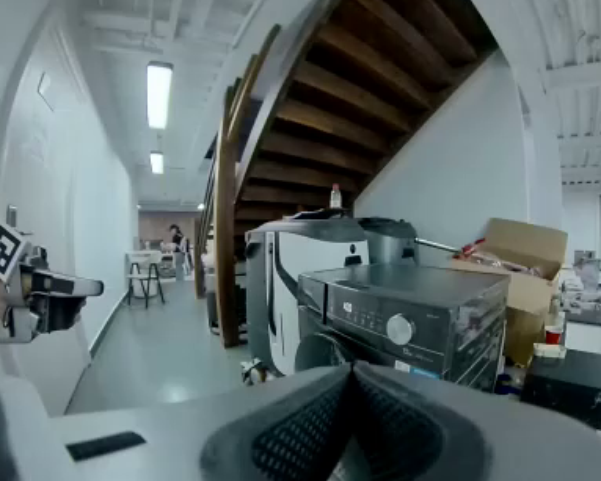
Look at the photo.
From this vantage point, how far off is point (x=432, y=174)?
174 cm.
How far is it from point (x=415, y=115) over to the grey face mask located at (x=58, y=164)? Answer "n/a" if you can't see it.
n/a
